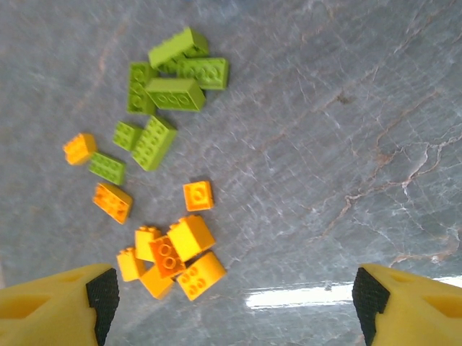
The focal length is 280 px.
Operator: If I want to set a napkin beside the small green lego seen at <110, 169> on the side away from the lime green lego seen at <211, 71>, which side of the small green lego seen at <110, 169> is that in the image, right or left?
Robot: left
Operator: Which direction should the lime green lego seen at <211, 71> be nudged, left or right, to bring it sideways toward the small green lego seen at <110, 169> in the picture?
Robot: left
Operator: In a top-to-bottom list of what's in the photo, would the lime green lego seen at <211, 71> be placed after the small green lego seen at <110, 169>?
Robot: no
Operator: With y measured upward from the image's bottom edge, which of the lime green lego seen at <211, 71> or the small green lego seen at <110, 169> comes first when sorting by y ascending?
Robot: the small green lego
